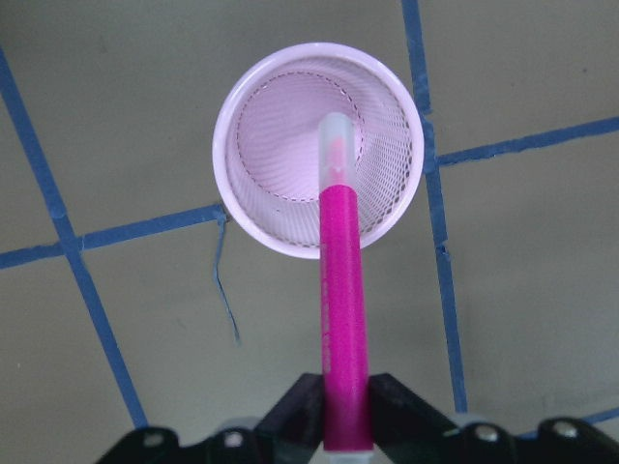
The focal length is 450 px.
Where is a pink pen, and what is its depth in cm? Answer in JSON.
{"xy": [349, 444], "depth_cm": 14.0}
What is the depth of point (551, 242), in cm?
32.4
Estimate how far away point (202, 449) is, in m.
0.107
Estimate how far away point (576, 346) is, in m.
0.353
